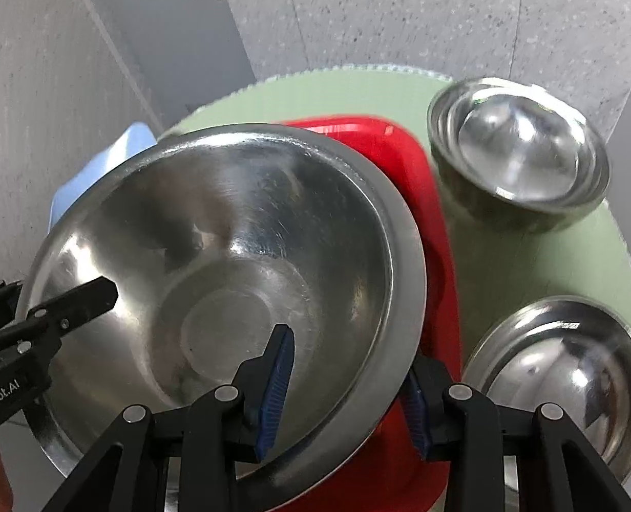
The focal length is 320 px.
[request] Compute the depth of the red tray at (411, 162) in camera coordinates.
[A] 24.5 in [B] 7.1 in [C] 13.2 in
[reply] B
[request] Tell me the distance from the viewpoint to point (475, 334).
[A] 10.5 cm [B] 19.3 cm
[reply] B
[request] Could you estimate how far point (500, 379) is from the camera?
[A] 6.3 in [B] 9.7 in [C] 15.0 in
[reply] A
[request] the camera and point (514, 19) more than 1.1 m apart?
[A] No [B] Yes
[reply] A
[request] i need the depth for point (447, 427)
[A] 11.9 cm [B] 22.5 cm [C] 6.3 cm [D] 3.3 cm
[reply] C
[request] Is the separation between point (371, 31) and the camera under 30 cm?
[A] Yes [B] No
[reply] B
